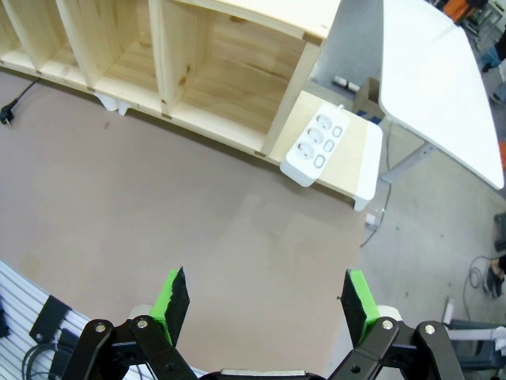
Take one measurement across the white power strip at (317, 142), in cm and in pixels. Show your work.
Actual span ≈ 6.9 cm
Opposite edges: (302, 132), (333, 153)
Span in pixels = √((333 − 302)² + (153 − 132)²) = 37 px
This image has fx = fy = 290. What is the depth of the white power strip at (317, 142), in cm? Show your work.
Distance from the camera = focal length × actual span / span in pixels = 290 × 6.9 / 37 = 54.1 cm
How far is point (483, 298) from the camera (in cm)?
159.2
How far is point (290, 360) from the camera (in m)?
0.461
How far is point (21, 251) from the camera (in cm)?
42.5
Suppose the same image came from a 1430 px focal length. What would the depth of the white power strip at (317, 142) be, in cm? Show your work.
Distance from the camera = focal length × actual span / span in pixels = 1430 × 6.9 / 37 = 266.7 cm
